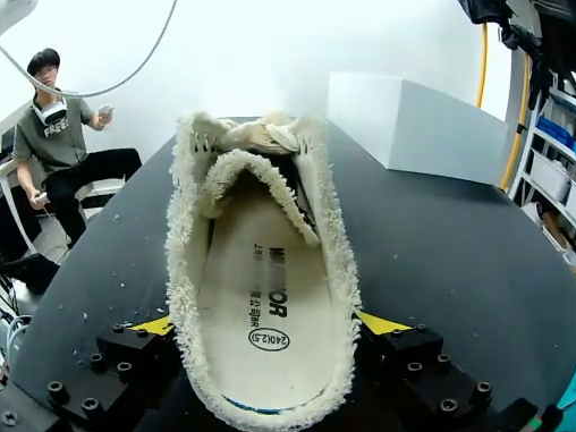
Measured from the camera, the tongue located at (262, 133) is 0.174 metres away.
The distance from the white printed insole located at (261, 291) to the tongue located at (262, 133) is 0.118 metres.
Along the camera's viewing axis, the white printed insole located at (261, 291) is 0.112 metres out.
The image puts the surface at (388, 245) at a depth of 0.194 metres.
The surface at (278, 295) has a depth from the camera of 0.111 metres.
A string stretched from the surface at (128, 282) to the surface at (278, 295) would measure 0.112 metres.
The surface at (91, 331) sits 0.100 metres from the camera.
